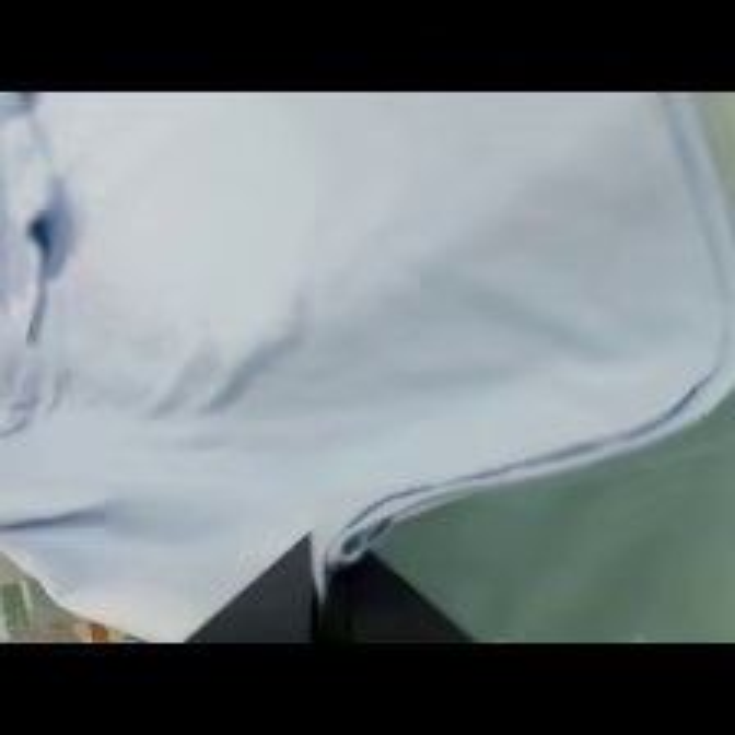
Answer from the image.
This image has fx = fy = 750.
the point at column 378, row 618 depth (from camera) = 141 millimetres
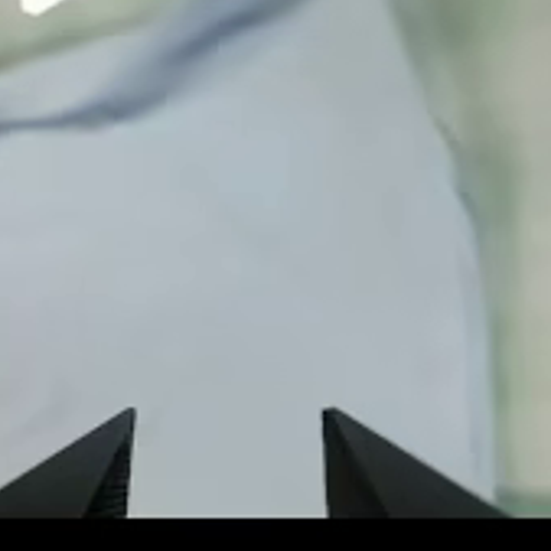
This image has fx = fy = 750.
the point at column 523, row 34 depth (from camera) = 289 millimetres
